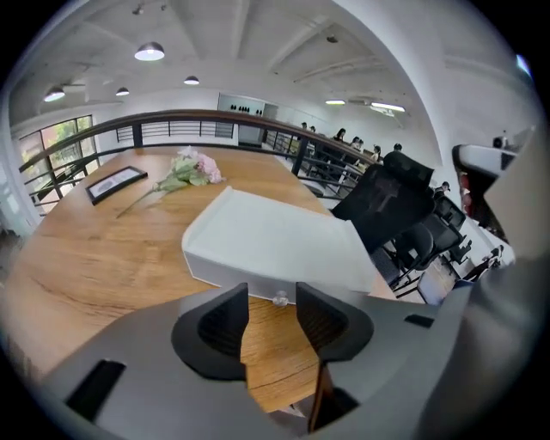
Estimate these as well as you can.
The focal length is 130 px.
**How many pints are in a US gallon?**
Eight pints

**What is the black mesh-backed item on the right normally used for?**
Sitting at a desk

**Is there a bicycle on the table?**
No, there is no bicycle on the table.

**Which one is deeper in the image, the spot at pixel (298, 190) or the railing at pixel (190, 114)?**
The railing at pixel (190, 114)

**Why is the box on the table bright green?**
The box on the table is actually white, not green.

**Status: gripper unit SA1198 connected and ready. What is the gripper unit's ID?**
SA1198

